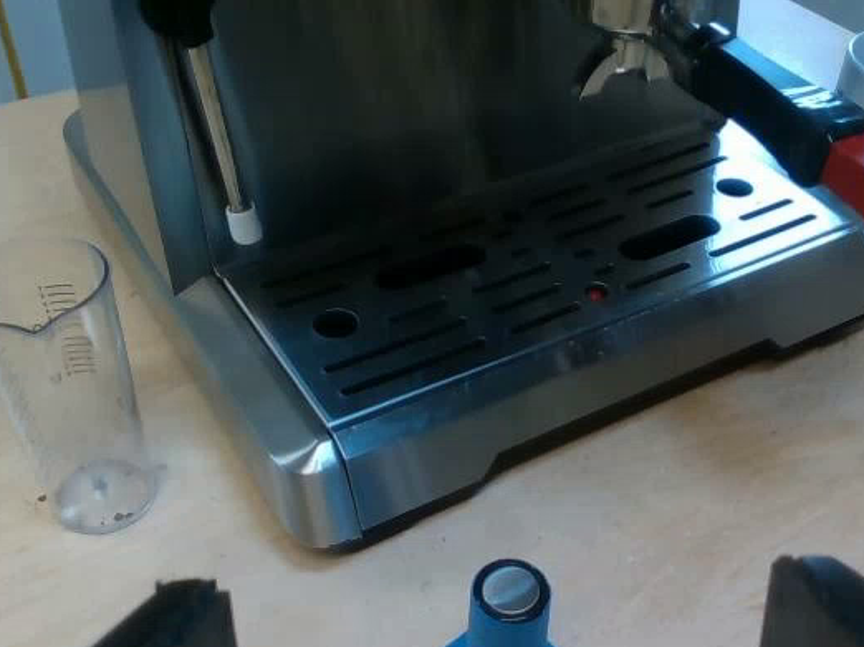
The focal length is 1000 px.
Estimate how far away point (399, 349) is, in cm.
40.8
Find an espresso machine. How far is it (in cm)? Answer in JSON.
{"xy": [434, 229], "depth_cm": 47.3}
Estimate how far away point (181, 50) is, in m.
0.368
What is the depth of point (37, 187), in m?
0.581
